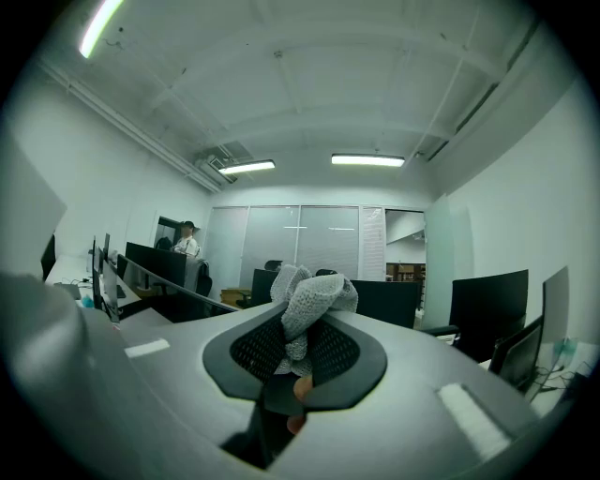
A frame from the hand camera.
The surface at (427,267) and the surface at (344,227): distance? ~179.6 cm
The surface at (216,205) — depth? ~329.3 cm
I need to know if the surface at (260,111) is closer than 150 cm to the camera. No
